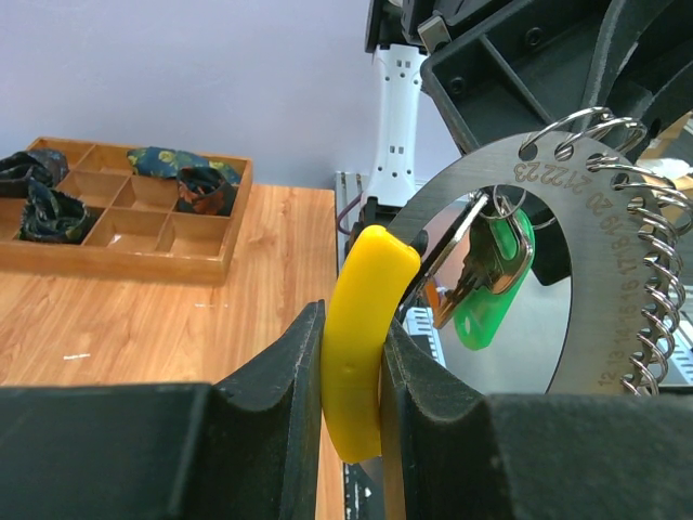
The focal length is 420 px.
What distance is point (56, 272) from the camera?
0.540m

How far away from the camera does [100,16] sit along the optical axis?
0.626m

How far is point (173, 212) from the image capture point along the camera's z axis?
595 mm

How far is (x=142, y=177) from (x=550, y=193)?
2.192 feet

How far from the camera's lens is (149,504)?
0.033m

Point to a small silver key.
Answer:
(471,271)

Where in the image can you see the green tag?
[489, 298]

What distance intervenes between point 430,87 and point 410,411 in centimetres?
12.0

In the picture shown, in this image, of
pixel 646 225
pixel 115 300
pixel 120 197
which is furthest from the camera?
pixel 120 197

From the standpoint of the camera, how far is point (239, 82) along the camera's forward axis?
2.309 ft

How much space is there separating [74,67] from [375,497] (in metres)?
0.762

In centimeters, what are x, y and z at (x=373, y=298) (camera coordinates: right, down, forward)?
(0.5, 0.9, 10.8)

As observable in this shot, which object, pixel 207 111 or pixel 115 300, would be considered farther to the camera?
pixel 207 111

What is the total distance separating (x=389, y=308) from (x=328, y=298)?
1.567ft

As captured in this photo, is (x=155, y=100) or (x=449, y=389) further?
(x=155, y=100)

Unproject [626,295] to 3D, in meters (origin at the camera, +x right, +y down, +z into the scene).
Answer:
(0.073, 0.008, 0.112)

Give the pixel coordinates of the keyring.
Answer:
(563,206)

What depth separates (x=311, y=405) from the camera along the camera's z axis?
0.346 ft

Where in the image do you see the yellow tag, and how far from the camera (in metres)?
(363,282), 0.106 metres

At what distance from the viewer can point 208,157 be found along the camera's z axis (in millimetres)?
720

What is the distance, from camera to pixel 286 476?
0.246 feet
